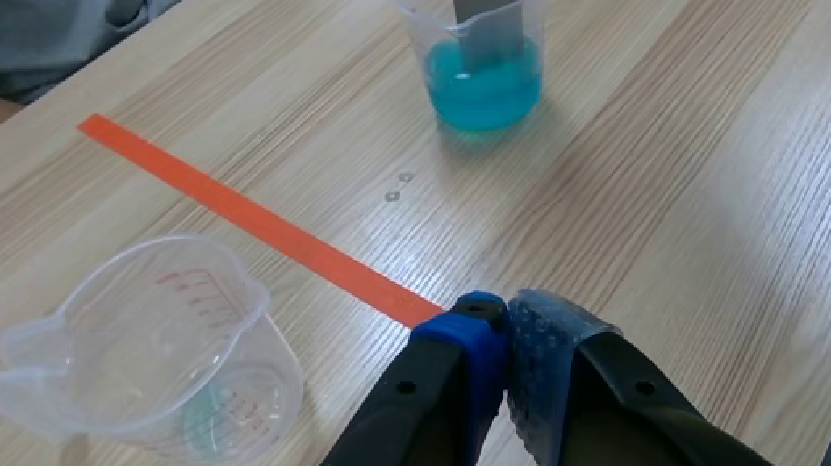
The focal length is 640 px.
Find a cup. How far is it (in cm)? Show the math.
Pixel: (478, 62)
Endpoints: (411, 45), (542, 37)
Apparent size = √((542 − 411)² + (45 − 37)²) = 131 px
Real size ≈ 7.9 cm
Depth = focal length × real size / apparent size = 640 × 7.9 / 131 = 38.6 cm
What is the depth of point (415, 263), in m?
0.371
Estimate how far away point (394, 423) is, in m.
0.071
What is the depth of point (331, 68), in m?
0.486
